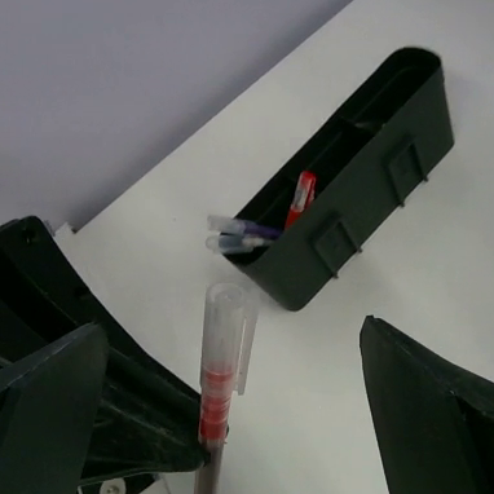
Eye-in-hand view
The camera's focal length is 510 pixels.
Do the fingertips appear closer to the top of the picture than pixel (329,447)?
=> Yes.
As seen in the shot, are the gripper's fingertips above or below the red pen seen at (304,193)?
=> The gripper's fingertips appear below the red pen seen at (304,193) in the shot.
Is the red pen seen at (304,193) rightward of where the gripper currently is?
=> yes
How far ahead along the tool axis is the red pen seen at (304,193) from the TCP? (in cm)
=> 20.6 centimetres or so.
